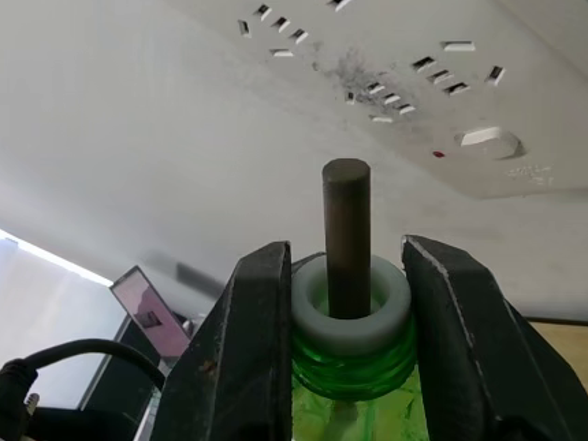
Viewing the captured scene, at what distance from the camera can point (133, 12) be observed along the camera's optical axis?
0.244 meters

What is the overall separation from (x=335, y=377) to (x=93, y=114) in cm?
36.0

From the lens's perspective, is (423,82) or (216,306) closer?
(216,306)

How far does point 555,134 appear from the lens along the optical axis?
153mm

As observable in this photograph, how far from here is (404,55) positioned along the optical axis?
0.480ft

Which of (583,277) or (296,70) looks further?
(583,277)

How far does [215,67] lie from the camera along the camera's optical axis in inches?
10.16

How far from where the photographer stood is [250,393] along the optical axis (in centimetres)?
6.4

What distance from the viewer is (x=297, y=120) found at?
0.276 meters

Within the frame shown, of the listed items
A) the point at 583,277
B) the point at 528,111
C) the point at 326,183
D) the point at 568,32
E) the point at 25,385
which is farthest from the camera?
the point at 583,277

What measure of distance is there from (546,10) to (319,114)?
0.151 m

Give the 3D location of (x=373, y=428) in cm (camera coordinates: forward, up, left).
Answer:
(8.7, -3.4, -1.3)

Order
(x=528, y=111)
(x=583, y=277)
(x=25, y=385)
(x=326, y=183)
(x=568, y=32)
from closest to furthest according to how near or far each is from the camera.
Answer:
(x=326, y=183) → (x=568, y=32) → (x=528, y=111) → (x=25, y=385) → (x=583, y=277)

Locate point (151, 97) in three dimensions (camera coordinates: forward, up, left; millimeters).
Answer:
(325, 75, 87)

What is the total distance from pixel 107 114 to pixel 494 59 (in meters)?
0.312

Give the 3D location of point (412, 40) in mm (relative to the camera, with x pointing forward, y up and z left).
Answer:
(138, 47, -31)

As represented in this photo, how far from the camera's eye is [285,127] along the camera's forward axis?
0.288 meters

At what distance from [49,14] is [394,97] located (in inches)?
8.17

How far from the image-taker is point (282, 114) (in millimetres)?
276

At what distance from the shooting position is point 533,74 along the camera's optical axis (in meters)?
0.133

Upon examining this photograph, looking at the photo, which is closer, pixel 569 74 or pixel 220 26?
pixel 569 74

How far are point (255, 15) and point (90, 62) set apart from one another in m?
0.193

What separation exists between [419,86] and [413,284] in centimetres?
8.6
